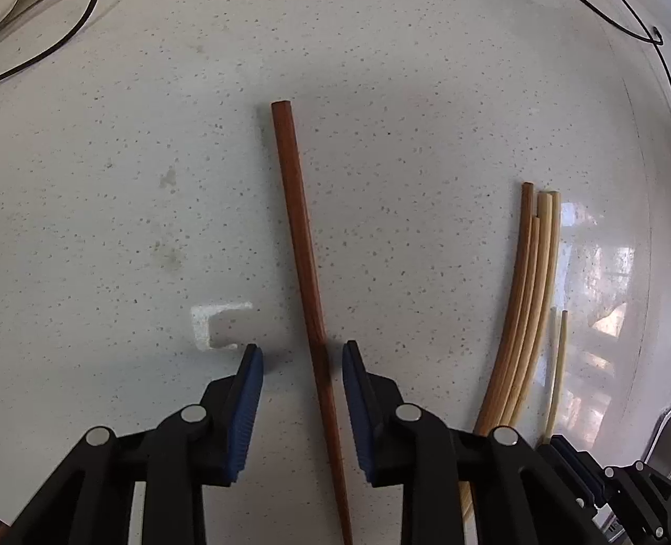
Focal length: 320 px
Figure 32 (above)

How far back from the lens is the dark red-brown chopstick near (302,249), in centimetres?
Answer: 12.3
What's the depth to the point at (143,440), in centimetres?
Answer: 6.5
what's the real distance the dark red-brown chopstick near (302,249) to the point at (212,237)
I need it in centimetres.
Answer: 3.6
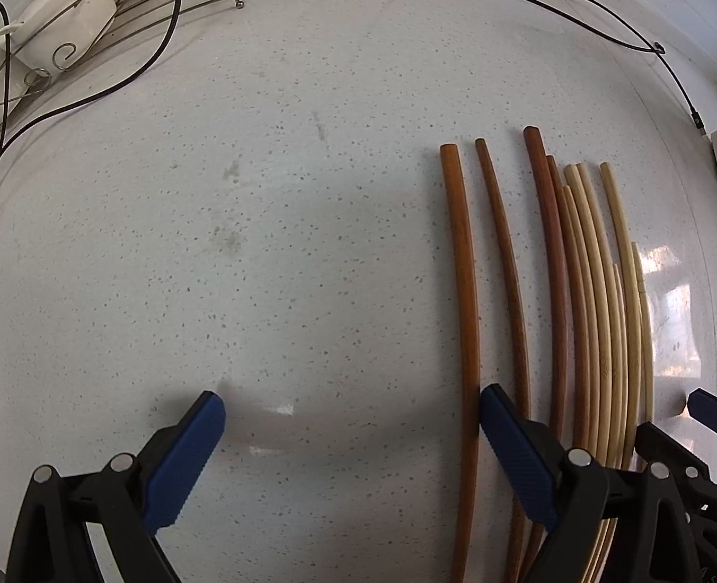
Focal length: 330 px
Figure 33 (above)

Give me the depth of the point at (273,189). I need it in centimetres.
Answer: 12.8
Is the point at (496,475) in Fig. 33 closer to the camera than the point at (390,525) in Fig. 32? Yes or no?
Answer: Yes.
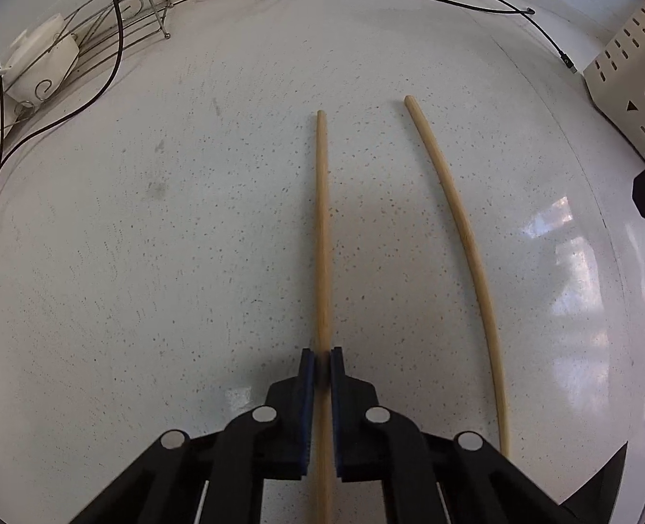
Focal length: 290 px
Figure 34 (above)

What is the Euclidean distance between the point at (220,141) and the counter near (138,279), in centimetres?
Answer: 9.0
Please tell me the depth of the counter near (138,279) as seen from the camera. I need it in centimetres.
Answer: 13.7
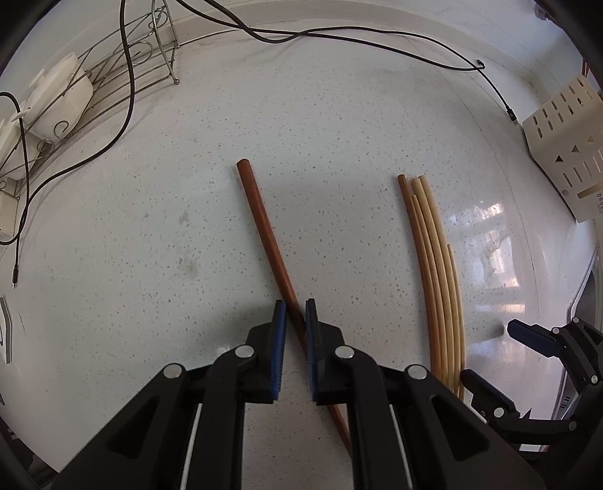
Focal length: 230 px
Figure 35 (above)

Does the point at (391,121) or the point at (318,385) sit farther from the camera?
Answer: point at (391,121)
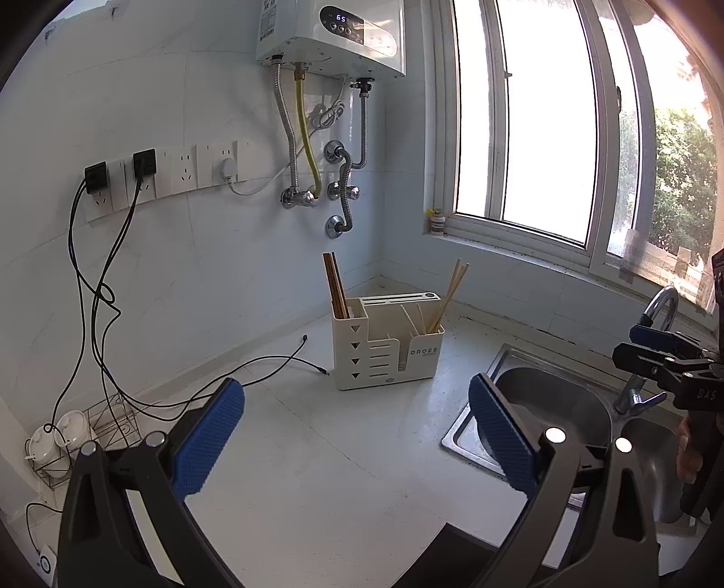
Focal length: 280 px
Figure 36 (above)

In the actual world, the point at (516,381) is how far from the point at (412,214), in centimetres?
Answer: 56.4
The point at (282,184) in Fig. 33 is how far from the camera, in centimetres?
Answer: 12.8
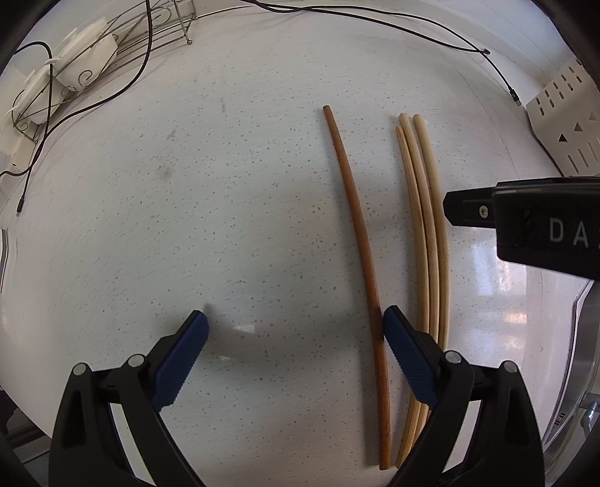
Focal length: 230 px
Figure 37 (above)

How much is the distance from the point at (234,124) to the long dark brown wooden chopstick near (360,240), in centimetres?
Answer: 11.1
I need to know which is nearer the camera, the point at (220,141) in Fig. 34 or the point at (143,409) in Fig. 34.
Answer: point at (143,409) in Fig. 34
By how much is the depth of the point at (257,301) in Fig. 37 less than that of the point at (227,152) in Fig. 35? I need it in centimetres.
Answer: 2.7
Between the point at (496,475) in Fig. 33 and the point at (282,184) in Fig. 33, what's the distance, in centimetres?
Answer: 15.1
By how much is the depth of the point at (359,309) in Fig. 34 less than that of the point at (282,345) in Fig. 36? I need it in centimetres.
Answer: 54.8
